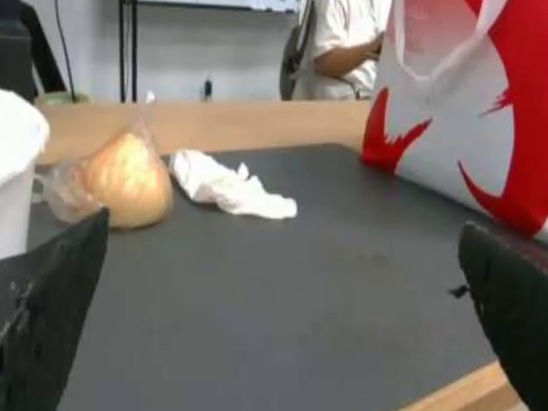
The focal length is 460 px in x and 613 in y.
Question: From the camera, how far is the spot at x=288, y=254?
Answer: 15.6 inches

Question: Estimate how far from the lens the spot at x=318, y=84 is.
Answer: 87.9 inches

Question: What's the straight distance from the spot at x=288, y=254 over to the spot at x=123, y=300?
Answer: 5.7 inches

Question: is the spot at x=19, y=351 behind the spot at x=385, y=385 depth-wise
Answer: No

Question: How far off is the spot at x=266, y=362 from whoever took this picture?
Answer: 11.0 inches

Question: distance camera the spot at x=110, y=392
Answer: 9.5 inches

